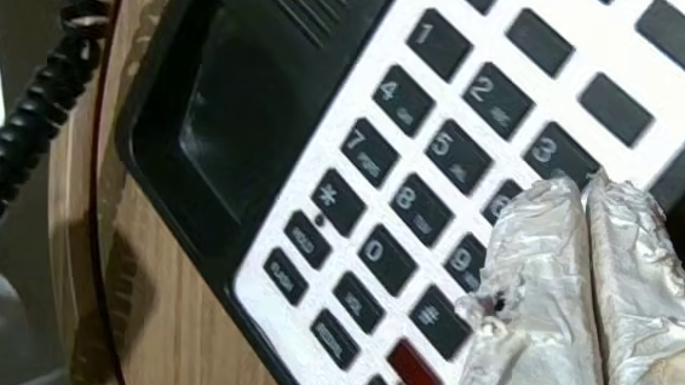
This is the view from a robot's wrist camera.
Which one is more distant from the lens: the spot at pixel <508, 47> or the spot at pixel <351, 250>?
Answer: spot at pixel <351, 250>
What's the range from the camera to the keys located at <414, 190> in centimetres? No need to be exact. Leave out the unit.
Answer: 18
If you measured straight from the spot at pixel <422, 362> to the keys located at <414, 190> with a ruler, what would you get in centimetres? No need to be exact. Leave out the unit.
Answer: 4
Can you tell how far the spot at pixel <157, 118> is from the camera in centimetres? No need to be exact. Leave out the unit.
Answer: 25
